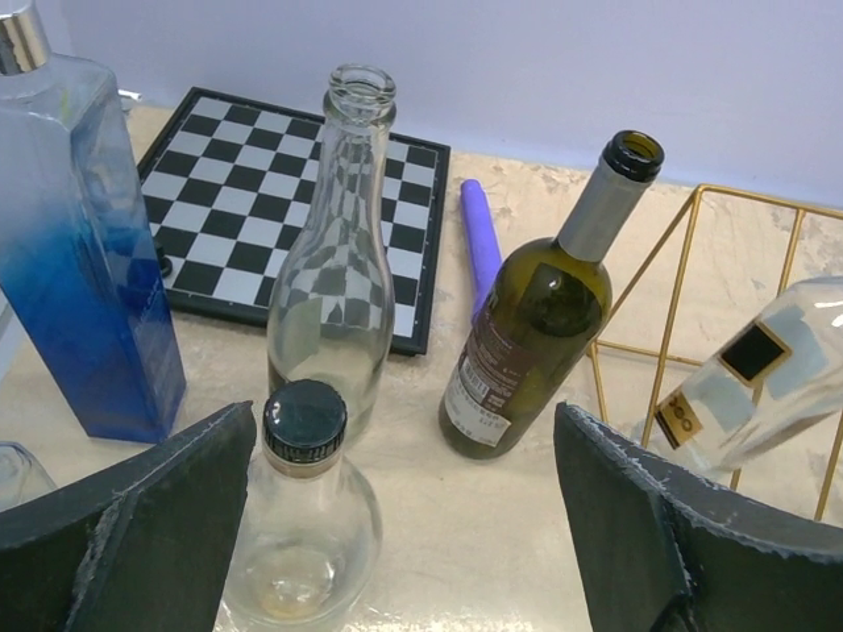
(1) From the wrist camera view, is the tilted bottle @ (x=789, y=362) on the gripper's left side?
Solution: nope
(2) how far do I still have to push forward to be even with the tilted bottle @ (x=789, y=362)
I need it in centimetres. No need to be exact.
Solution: 12 centimetres
